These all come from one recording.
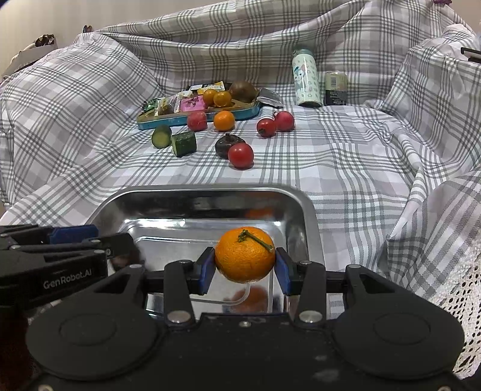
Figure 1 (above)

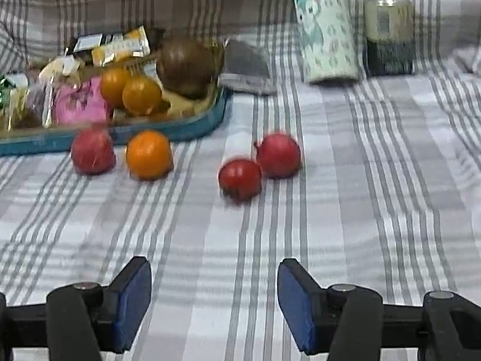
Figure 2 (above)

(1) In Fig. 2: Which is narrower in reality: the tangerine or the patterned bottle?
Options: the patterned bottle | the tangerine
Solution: the tangerine
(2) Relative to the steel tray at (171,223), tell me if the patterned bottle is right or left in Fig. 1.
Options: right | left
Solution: right
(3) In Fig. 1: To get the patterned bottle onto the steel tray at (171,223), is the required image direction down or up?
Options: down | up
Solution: down
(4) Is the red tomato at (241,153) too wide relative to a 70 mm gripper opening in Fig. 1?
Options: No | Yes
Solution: No
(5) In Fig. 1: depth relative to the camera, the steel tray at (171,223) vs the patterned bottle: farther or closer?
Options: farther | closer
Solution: closer
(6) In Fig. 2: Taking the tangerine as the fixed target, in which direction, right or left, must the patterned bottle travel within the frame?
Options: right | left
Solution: left
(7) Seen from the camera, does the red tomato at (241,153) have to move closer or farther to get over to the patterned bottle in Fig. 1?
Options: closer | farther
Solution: farther
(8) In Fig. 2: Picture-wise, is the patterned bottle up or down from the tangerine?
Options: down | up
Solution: up
